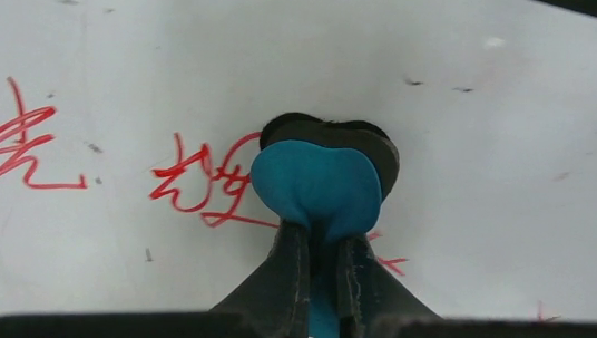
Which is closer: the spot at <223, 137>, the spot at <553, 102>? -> spot at <553, 102>
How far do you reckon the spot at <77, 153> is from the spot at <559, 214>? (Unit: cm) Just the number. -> 14.5
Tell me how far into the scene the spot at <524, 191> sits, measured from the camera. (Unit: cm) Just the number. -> 13.0
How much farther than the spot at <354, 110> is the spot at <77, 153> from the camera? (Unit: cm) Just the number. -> 2.8
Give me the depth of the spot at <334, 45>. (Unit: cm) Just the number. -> 11.7
